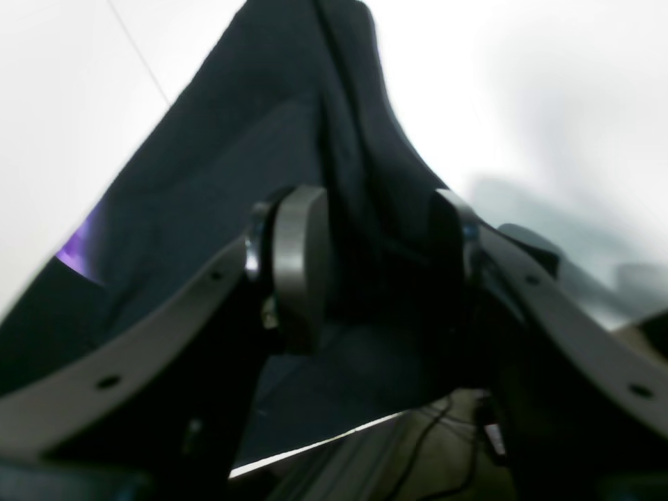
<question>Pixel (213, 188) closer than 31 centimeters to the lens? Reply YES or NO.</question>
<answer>YES</answer>
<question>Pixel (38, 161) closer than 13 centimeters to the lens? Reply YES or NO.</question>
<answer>NO</answer>
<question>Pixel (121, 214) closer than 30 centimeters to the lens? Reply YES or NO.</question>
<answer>YES</answer>
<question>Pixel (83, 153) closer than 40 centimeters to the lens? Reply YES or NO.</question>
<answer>YES</answer>
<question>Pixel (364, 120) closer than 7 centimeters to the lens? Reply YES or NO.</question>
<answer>NO</answer>
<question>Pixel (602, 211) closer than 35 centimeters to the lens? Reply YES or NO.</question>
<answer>YES</answer>
